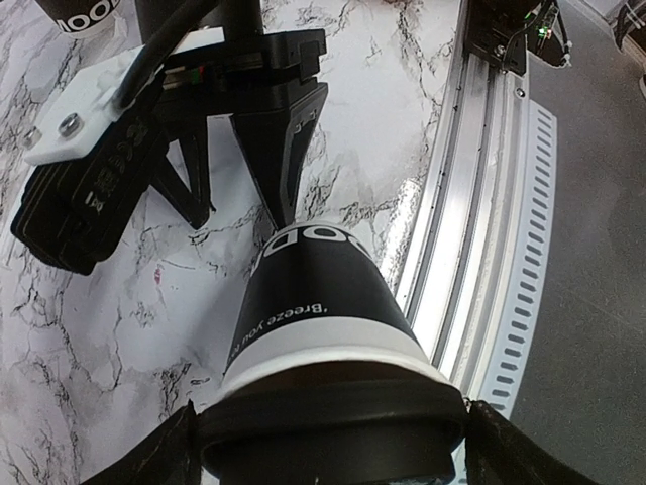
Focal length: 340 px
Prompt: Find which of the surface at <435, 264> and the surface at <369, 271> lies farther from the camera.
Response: the surface at <435, 264>

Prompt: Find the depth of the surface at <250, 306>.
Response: 0.111 meters

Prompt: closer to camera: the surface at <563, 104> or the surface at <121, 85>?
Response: the surface at <121, 85>

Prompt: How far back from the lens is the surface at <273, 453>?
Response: 0.062 meters

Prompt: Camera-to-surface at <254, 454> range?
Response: 0.063 meters

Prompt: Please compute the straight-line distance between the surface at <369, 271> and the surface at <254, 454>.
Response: 0.078 meters

